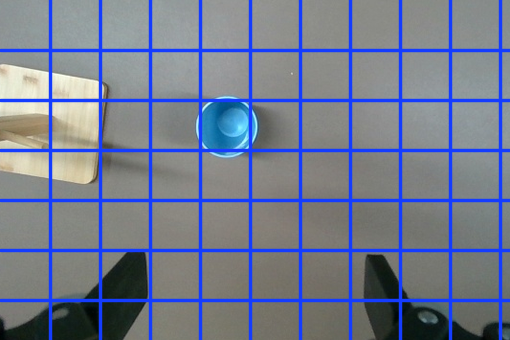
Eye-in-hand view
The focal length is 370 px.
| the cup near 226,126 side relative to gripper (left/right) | left |
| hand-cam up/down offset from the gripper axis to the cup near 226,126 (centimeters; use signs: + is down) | -3.7 |
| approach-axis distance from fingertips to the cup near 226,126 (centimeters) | 42.0 |
